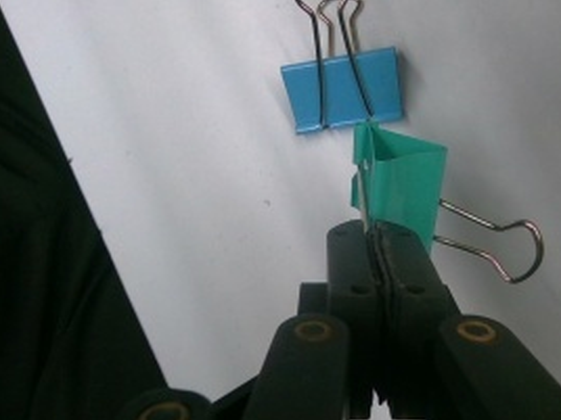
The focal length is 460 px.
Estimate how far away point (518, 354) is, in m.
0.07
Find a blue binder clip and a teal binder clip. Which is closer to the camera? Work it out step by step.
Blue binder clip: pixel (344, 88), depth ≈ 16.6 cm
Teal binder clip: pixel (409, 170), depth ≈ 12.3 cm
Comparison: 12.3 < 16.6
Closer to the camera: teal binder clip
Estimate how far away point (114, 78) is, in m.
0.20
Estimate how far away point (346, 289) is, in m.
0.09
